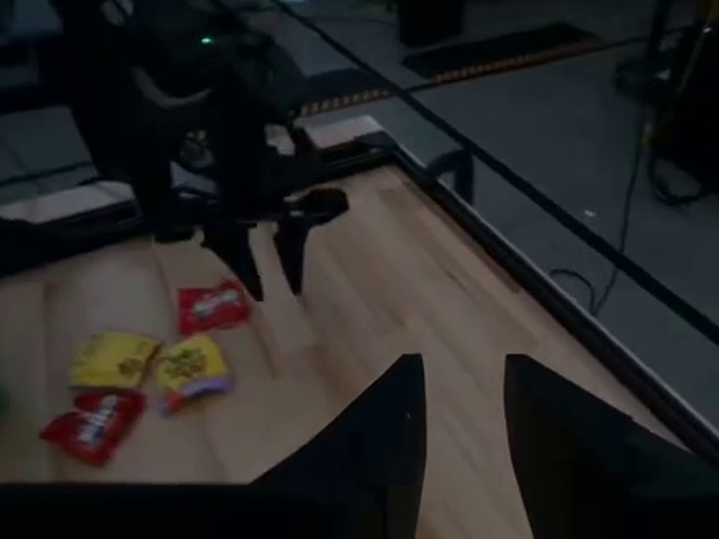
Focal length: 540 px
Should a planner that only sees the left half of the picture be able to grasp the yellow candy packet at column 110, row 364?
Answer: Yes
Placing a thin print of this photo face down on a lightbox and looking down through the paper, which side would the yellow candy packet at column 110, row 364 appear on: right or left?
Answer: Right
